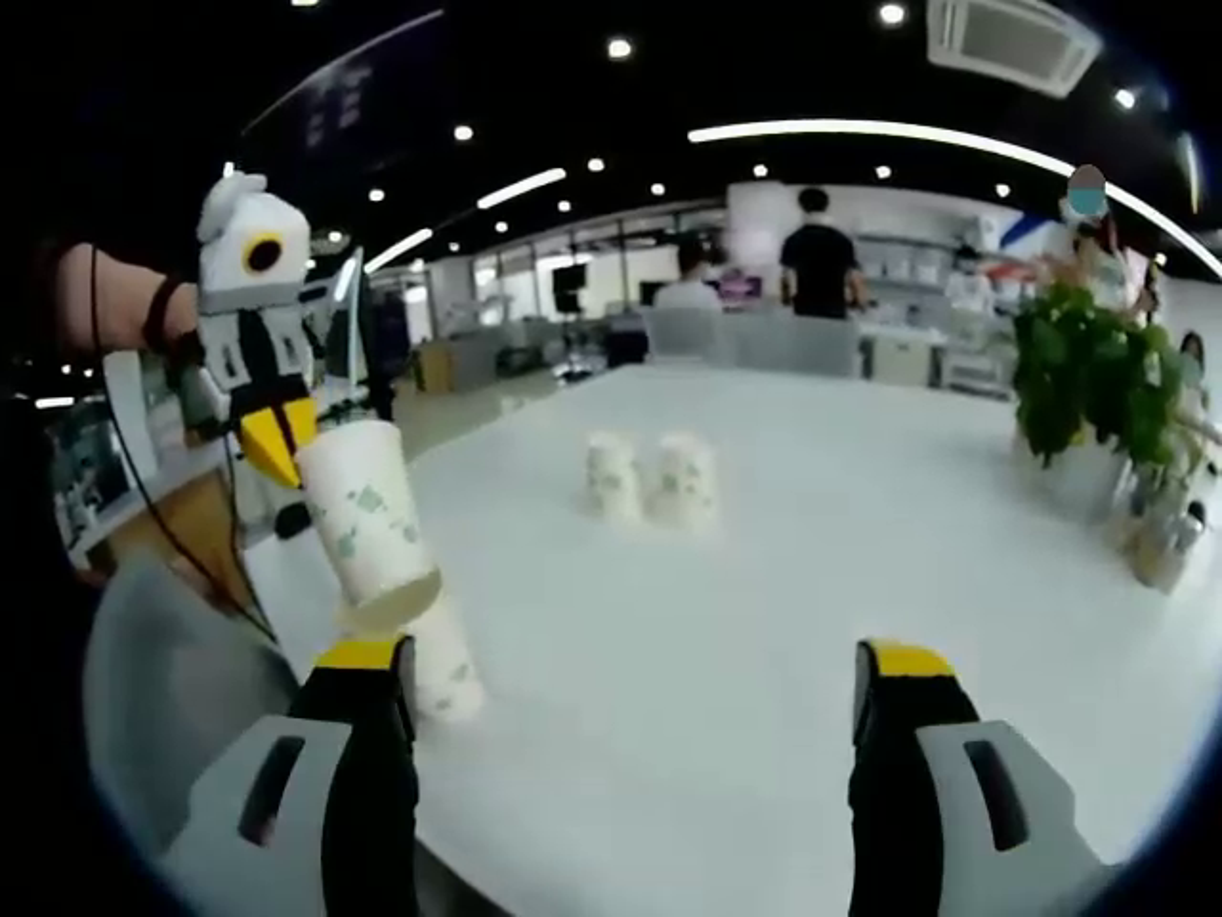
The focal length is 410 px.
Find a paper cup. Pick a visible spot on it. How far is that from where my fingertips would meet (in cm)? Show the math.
Where the fingertips would meet: at (664, 631), depth ~ 12.8 cm
Paper cup: at (613, 469), depth ~ 40.8 cm
Ahead = object depth - fingertip depth = 40.8 - 12.8 = 28.0 cm
Right of the fingertips ~ -2.8 cm
Down from the fingertips ~ -5.2 cm
Straight-line distance = sqrt(ahead**2 + right**2 + down**2) = sqrt(28.0**2 + (-2.8)**2 + (-5.2)**2) = 28.6 cm
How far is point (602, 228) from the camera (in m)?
5.108
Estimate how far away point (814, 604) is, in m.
0.282
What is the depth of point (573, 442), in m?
0.670
